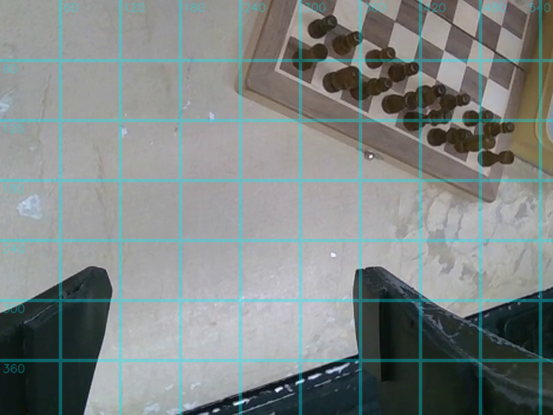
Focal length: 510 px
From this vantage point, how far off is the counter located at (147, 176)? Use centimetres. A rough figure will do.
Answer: Roughly 39 cm from the viewpoint.
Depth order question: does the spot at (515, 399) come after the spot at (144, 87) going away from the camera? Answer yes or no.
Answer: No.
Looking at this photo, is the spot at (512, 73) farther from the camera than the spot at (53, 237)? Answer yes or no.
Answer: Yes.
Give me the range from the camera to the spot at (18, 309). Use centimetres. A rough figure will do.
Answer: Approximately 11 cm.
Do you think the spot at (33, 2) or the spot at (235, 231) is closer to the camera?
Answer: I'd say the spot at (33, 2).
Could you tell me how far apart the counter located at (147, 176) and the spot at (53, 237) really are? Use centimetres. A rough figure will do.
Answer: It's about 8 cm.
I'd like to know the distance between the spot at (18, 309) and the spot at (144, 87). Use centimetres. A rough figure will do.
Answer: Around 30 cm, point to point.
